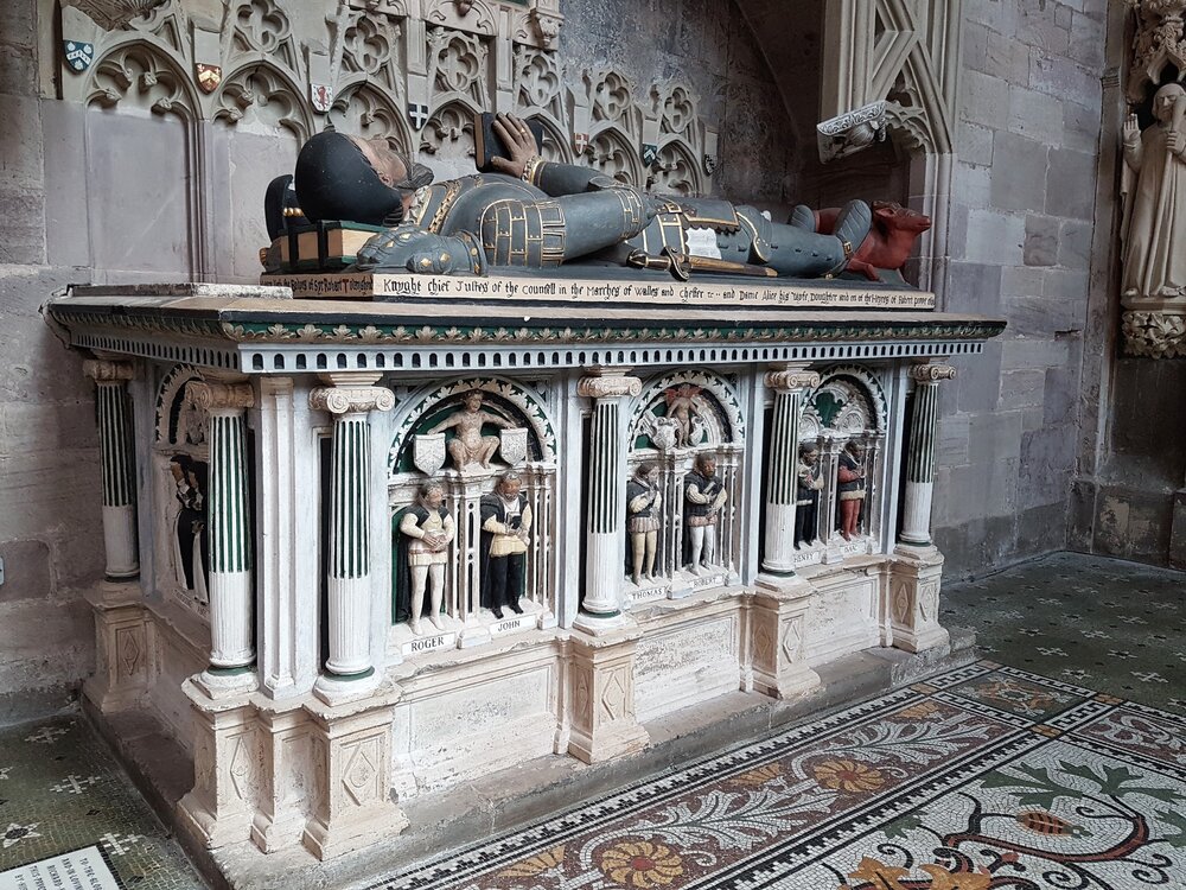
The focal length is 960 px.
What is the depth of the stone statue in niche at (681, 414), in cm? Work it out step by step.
Edges: (682, 384), (686, 446)
True size: about 25.3 cm
Size in pixels = sqrt((686 - 682)^2 + (446 - 384)^2) = 62 px
Distance = focal length * true size / size in pixels = 960 * 25.3 / 62 = 391.7 cm
